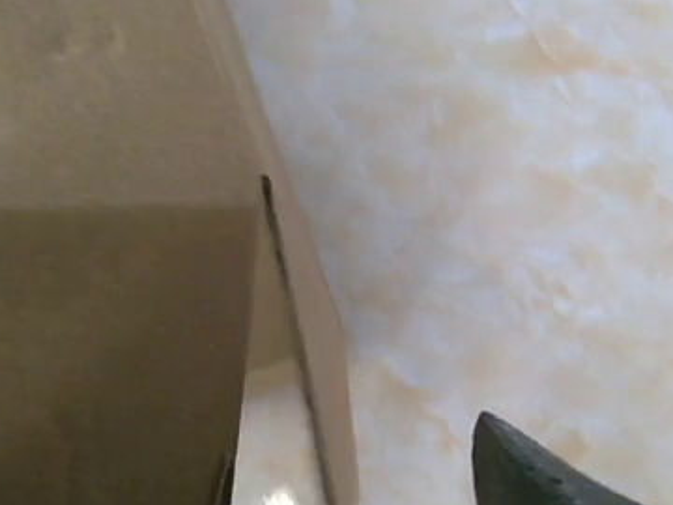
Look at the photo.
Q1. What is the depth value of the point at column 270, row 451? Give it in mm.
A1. 322 mm

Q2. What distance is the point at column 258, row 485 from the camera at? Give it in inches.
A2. 12.5 in

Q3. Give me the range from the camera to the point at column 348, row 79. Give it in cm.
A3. 39.7 cm

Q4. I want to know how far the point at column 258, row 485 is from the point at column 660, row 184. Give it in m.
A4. 0.244 m

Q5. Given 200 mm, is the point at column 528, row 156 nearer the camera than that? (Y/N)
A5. N

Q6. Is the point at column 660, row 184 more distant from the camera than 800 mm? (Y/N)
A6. N

